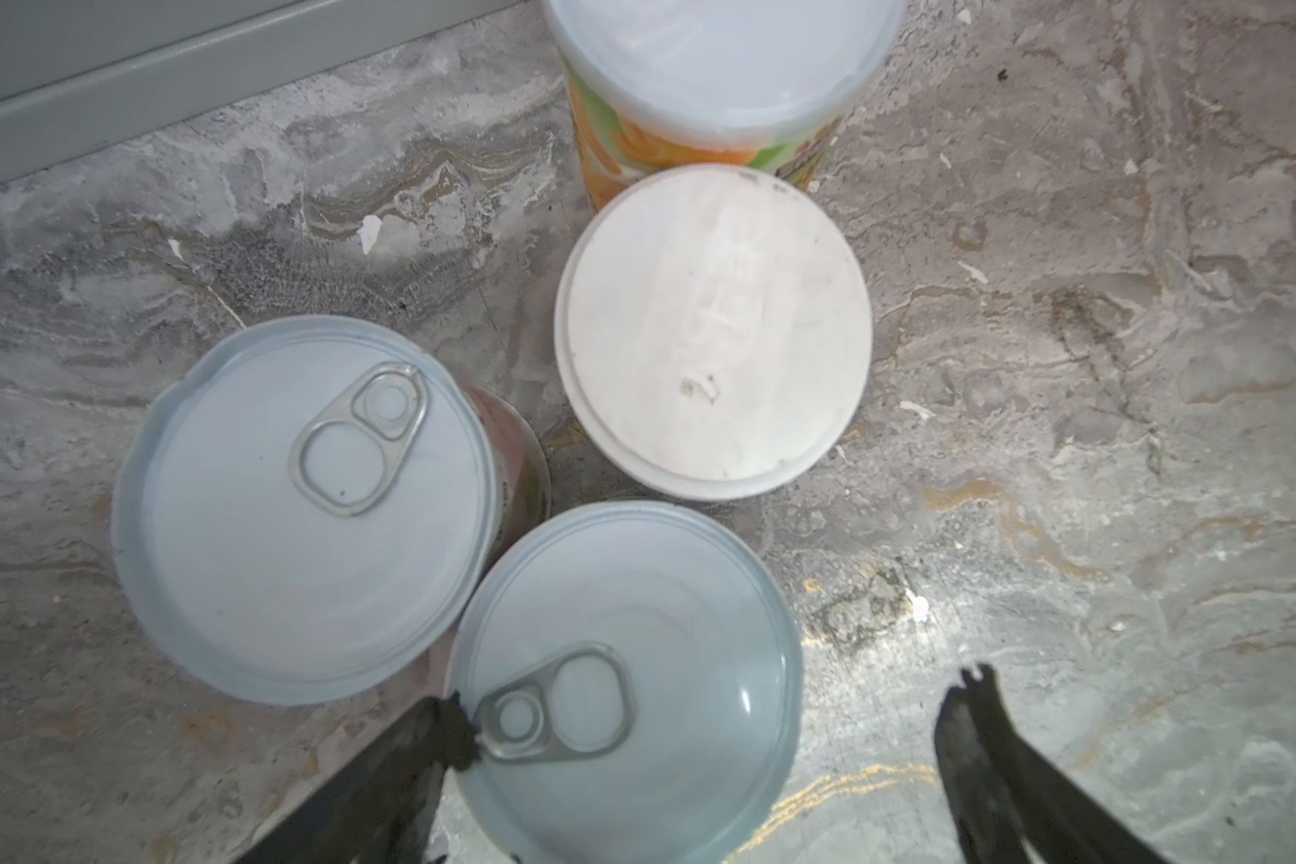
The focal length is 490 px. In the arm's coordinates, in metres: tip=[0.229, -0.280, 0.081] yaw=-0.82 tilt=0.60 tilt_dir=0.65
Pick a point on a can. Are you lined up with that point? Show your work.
Can: at (648, 593)
Going straight down, the gripper lands at: (681, 697)
Offset right in the picture ≈ -0.007 m
Offset up in the picture ≈ 0.020 m
Picture right, in the arm's axes = (cos(yaw), sin(yaw)) = (cos(-0.82), sin(-0.82)) = (0.682, -0.731)
Picture up, in the arm's axes = (-sin(yaw), cos(yaw)) = (0.731, 0.682)
Move = offset right × picture right + offset up × picture up = -0.007 × (0.682, -0.731) + 0.020 × (0.731, 0.682) = (0.010, 0.019) m
Target = tip + move = (0.229, -0.280) + (0.010, 0.019) = (0.239, -0.261) m
Length of the move = √(0.010² + 0.019²) = 0.021 m
Lined up (within 0.02 m)? 0.021 ≥ 0.02, so no
